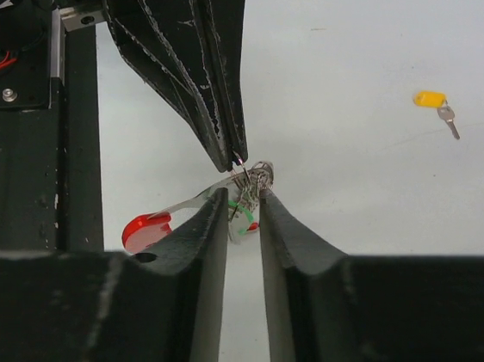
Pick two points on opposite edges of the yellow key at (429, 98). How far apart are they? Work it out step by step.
Real span ≈ 4.6 cm
Edge pixels: (414, 97), (445, 100)
Apparent span = sqrt((445 - 414)^2 + (100 - 97)^2) = 31 px
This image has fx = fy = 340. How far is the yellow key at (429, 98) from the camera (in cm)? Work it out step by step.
Distance = focal length * real span / apparent span = 340 * 4.6 / 31 = 50.5 cm
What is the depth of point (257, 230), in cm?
36.7
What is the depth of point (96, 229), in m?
0.34
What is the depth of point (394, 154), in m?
0.45
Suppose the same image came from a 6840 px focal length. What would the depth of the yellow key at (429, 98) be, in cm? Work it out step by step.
Distance = focal length * real span / apparent span = 6840 * 4.6 / 31 = 1015.0 cm
